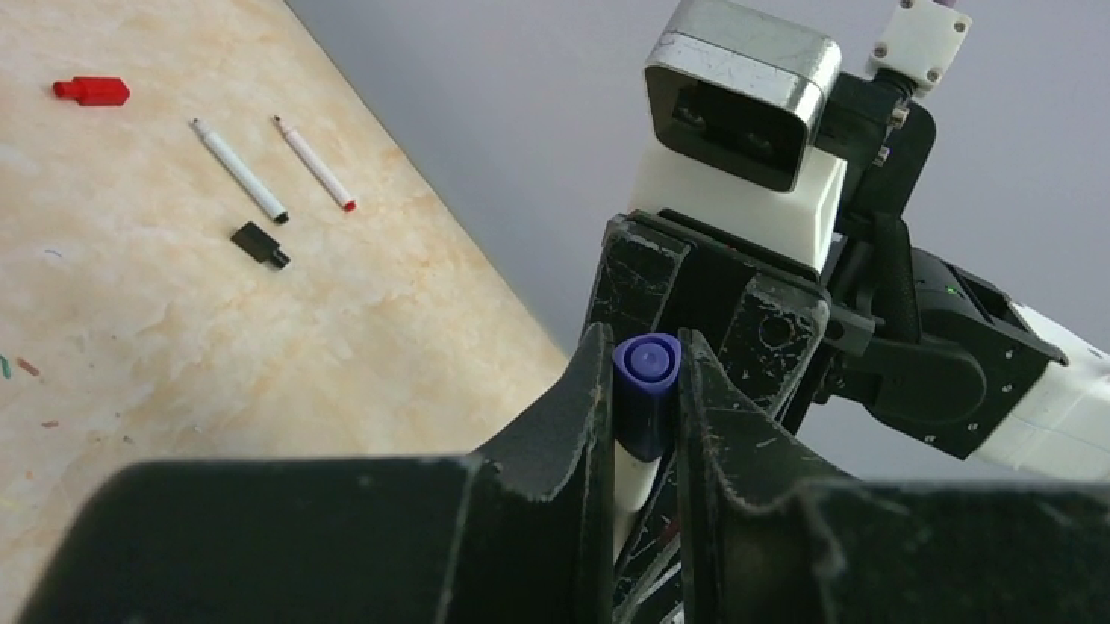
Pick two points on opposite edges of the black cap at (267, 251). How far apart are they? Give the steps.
Physical size ≈ 3.4 cm
Endpoints: (239, 229), (285, 265)
Size in the image = √((285 - 239)² + (265 - 229)²) = 58 px
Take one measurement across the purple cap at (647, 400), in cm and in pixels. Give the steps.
Physical size ≈ 2.4 cm
Endpoints: (647, 333), (647, 461)
Size in the image = 461 - 333 = 128 px
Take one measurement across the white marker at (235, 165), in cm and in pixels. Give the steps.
Physical size ≈ 8.6 cm
Endpoints: (194, 119), (285, 222)
Size in the image = √((285 - 194)² + (222 - 119)²) = 137 px
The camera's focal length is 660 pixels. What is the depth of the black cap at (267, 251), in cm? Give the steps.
Depth = focal length · physical size / size in the image = 660 · 3.4 / 58 = 38.7 cm
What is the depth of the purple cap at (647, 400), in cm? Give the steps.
Depth = focal length · physical size / size in the image = 660 · 2.4 / 128 = 12.4 cm
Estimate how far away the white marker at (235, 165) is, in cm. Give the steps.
Depth = focal length · physical size / size in the image = 660 · 8.6 / 137 = 41.4 cm
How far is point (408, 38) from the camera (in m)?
0.655
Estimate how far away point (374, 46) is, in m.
0.664
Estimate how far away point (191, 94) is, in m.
0.437
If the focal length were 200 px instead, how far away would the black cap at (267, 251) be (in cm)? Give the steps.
Depth = focal length · physical size / size in the image = 200 · 3.4 / 58 = 11.7 cm
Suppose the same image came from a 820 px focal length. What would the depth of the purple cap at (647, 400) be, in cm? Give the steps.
Depth = focal length · physical size / size in the image = 820 · 2.4 / 128 = 15.4 cm
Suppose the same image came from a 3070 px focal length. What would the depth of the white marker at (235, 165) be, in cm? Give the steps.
Depth = focal length · physical size / size in the image = 3070 · 8.6 / 137 = 192.7 cm
